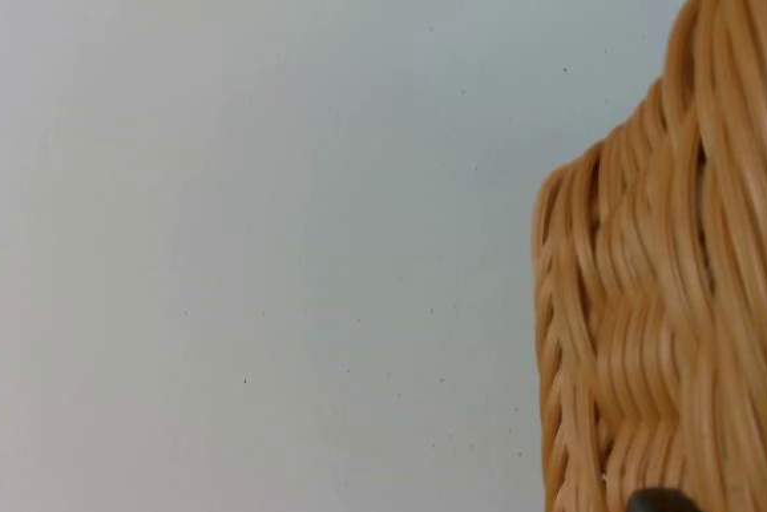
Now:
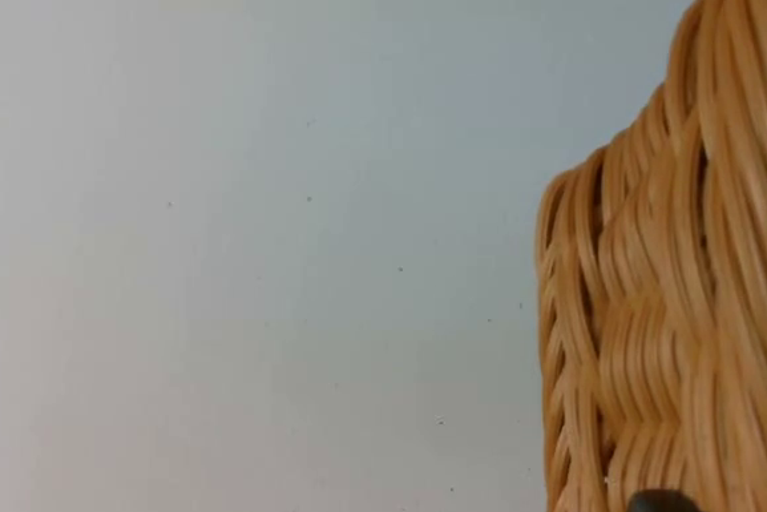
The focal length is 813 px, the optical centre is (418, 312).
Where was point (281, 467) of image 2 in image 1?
[403, 218]
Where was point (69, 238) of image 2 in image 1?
out of view
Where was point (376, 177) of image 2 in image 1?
out of view
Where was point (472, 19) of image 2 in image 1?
out of view
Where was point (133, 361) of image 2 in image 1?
[287, 62]
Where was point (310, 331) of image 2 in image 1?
[460, 91]
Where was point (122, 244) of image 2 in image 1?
out of view
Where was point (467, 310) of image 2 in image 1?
[612, 120]
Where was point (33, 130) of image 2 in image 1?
out of view
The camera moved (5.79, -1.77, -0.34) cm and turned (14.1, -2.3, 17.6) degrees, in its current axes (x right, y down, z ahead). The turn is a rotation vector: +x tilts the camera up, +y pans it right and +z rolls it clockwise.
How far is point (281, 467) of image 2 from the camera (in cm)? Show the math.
In image 1: (403, 218)
Lens distortion: small
Corrected for the turn = (403, 218) rotated by (-14.1, 2.3, -17.6) degrees = (438, 420)
Parallax in x = 438 - 281 = 157 px
Pixels from centre = 438 - 418 = 20 px
Depth = (focal length * move right - pixels from centre * move ahead) / parallax = (813 * 5.79 - 20 * (-0.34)) / 157 = (4707.27 - (-6.8)) / 157 = 4714.07 / 157 = 30.0 cm
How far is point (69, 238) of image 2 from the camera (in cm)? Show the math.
In image 1: out of view, so can't triangulate
Estimated depth ~ 32.0 cm
